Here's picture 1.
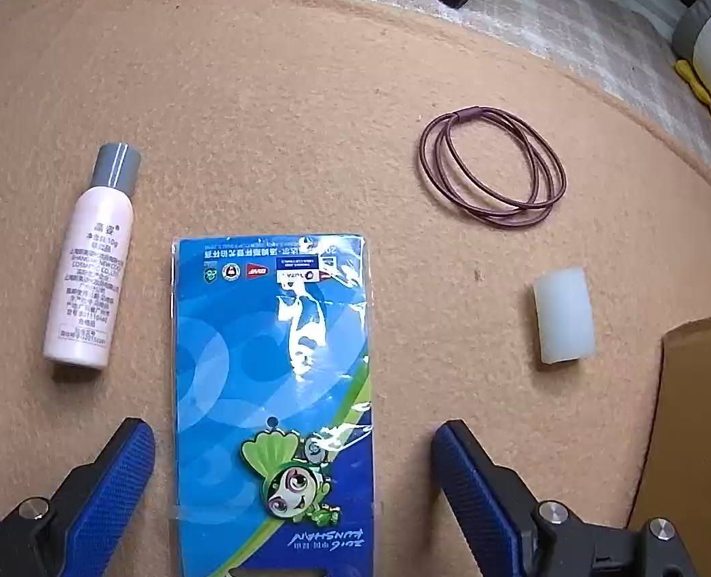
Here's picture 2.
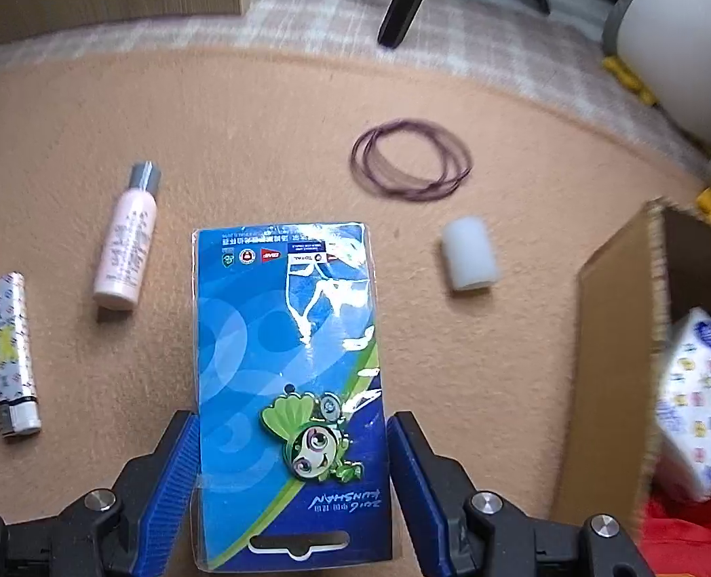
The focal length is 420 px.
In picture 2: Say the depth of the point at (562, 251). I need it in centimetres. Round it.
approximately 21 cm

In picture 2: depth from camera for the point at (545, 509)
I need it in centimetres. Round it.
approximately 16 cm

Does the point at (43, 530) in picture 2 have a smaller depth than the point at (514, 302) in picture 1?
yes

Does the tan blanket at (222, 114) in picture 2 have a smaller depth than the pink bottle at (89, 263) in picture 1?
no

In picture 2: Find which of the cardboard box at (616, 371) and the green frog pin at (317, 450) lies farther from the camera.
the cardboard box

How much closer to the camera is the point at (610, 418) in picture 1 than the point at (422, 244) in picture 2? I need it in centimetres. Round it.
7 cm

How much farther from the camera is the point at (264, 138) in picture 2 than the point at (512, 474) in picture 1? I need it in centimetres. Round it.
14 cm

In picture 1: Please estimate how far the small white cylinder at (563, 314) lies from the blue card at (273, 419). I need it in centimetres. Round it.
approximately 10 cm

